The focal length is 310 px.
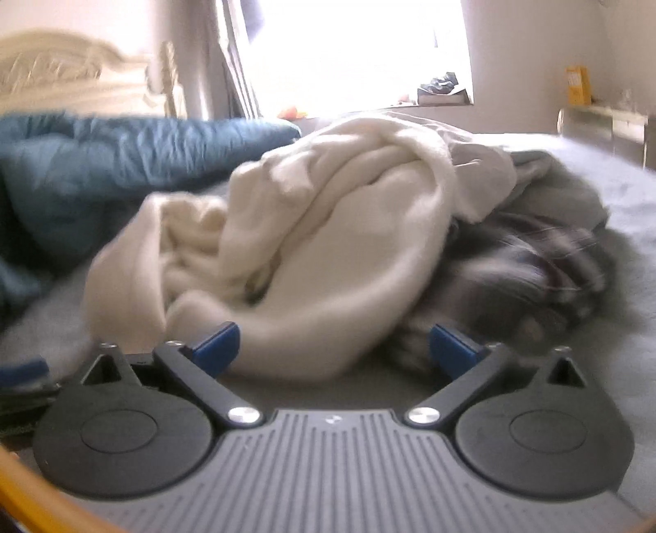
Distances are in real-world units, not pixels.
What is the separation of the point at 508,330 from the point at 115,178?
2.327ft

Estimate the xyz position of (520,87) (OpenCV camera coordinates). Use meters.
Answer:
(1.186, -1.073, 1.442)

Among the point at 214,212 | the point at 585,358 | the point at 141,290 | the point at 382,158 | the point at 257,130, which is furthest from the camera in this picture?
the point at 257,130

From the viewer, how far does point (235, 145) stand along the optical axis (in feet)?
3.016

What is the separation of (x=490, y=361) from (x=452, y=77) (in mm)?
2343

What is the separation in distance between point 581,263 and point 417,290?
0.477ft

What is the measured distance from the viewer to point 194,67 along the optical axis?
1.546 meters

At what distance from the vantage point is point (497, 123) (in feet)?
5.281

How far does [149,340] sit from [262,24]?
7.389ft

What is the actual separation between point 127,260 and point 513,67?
83.85 inches

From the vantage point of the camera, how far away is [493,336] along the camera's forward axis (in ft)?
0.533

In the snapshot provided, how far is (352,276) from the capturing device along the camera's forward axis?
0.234 metres

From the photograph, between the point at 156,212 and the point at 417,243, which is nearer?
the point at 417,243

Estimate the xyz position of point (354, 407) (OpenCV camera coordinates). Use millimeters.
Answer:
(13, 93, 173)

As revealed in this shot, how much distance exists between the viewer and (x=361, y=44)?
2.064 m

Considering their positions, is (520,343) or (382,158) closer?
(520,343)

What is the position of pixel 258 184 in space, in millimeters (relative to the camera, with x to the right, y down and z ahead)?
(-82, -80, 323)

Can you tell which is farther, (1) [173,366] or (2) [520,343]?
(2) [520,343]

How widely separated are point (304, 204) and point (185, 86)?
1.805 m

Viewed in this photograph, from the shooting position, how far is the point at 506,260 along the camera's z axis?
0.171 meters

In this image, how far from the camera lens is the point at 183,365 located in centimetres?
7.9

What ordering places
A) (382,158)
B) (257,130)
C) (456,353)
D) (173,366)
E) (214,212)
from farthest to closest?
1. (257,130)
2. (214,212)
3. (382,158)
4. (456,353)
5. (173,366)

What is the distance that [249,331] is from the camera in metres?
0.201
